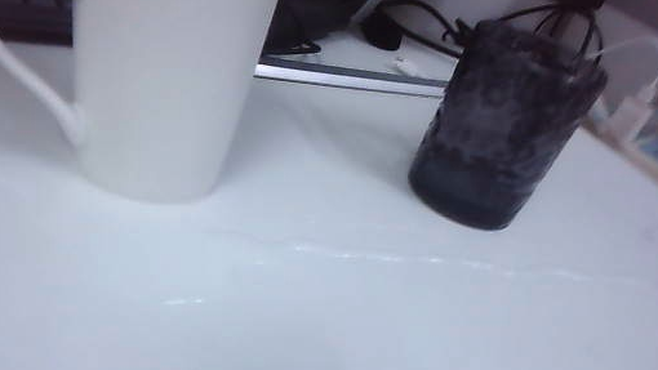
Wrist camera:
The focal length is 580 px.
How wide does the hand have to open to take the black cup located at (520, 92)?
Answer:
Approx. 6.9 cm
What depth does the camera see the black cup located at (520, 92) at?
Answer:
Approx. 29.6 cm
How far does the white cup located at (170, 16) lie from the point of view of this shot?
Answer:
Approx. 21.7 cm
